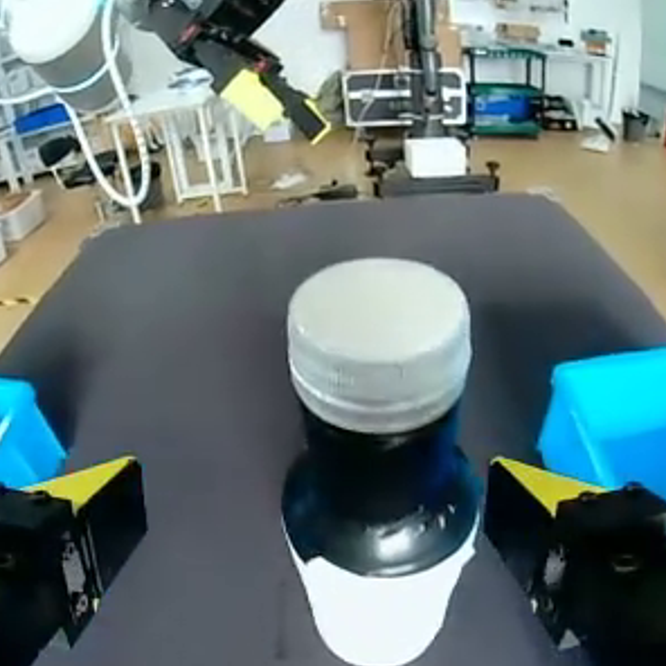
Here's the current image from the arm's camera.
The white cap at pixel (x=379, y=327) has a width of 0.037 metres.
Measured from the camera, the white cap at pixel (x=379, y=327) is 0.096 metres away.
